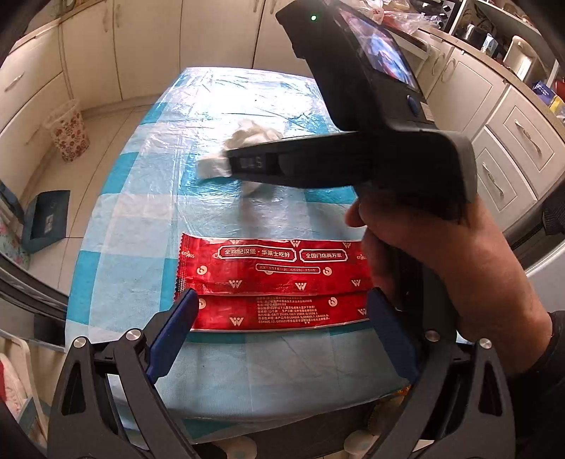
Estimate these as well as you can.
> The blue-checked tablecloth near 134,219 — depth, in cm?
14.6
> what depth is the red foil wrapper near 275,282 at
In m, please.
0.143
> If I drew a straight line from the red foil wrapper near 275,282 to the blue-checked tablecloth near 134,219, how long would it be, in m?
0.122
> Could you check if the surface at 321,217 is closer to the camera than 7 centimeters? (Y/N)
N
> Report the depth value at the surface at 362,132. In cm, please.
6.4
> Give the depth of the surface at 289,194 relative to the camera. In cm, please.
19.3
